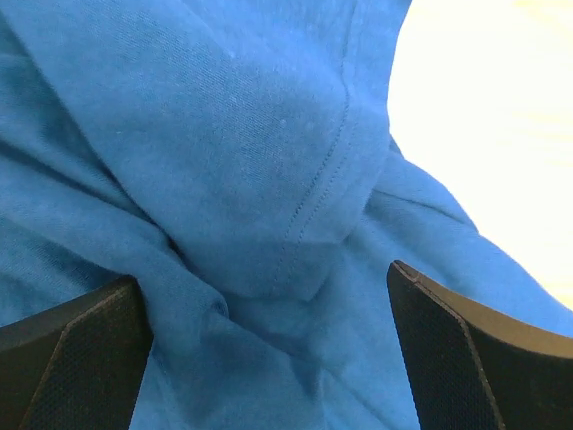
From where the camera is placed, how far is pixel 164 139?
0.125 meters

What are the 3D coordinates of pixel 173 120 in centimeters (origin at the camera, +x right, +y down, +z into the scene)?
(-3.5, -2.9, 12.3)

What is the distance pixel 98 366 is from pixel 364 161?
109 mm

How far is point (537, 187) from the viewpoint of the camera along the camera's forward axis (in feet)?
0.674

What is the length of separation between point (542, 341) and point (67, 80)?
0.452 ft

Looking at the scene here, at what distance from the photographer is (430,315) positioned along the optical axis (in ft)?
0.341

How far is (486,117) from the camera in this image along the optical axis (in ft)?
0.635

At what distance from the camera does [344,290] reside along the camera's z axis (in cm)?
16.1

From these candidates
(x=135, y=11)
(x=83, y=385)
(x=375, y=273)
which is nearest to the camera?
(x=83, y=385)

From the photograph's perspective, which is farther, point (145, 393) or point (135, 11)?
point (145, 393)

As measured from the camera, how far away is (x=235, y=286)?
0.148 metres

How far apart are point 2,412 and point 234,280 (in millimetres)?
85

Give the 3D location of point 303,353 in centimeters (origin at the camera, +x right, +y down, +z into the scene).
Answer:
(0.7, 5.6, 15.7)

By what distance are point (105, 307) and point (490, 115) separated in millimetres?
191

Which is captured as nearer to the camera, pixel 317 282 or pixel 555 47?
pixel 317 282

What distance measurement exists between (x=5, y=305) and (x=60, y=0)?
96 mm

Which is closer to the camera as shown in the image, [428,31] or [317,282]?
[317,282]

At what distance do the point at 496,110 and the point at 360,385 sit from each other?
0.148 meters

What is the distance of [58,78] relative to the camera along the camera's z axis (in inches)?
4.60

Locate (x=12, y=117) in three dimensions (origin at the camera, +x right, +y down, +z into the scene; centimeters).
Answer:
(-8.8, -3.1, 12.5)

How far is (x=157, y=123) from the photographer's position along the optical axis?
0.123 metres

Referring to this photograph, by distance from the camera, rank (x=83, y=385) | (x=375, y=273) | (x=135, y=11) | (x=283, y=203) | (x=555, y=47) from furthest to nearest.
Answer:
(x=555, y=47) > (x=375, y=273) > (x=283, y=203) > (x=135, y=11) > (x=83, y=385)

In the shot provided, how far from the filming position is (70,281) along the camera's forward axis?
0.429 feet
